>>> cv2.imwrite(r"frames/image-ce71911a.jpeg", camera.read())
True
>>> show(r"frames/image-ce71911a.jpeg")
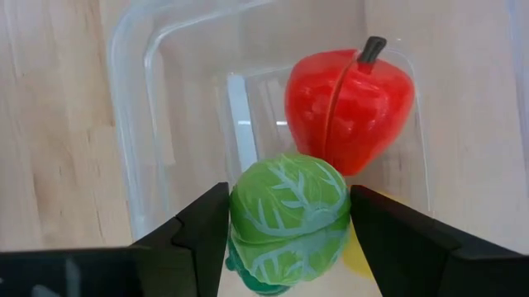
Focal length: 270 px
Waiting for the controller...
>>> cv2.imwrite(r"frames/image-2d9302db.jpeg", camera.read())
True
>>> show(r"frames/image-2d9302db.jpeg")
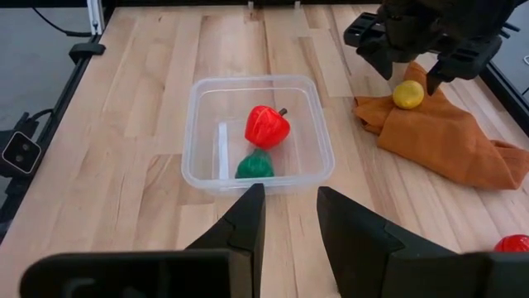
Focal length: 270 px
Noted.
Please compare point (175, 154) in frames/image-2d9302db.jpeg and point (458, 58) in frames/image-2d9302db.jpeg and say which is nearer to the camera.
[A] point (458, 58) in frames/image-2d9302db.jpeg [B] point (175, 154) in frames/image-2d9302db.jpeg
[A]
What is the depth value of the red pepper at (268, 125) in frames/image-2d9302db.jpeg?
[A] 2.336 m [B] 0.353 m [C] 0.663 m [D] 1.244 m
[B]
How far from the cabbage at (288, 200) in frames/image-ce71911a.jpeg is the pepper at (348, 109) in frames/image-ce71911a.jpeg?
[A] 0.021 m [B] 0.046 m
[B]
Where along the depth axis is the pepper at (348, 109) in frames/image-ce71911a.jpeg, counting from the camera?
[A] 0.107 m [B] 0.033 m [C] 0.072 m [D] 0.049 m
[A]
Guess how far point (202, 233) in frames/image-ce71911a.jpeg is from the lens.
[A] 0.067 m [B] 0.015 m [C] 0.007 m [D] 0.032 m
[A]
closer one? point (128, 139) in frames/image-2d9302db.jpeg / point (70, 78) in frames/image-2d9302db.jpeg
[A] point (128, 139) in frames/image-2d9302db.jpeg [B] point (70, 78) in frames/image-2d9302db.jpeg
[A]
